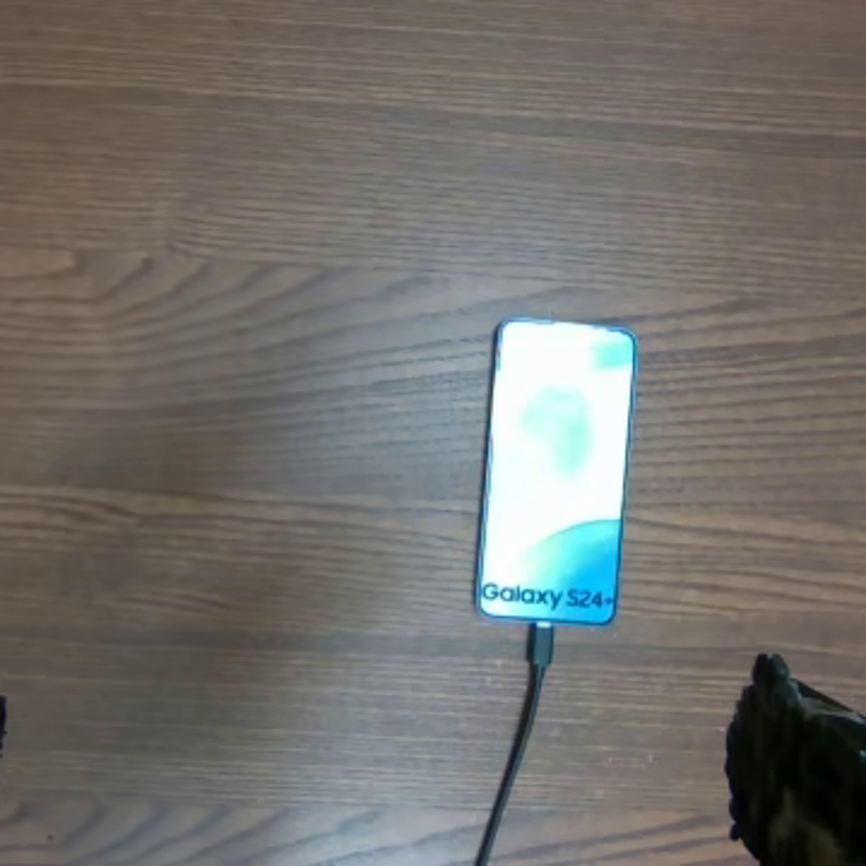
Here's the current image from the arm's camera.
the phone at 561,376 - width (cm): 7
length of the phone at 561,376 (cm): 16
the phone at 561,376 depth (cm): 41
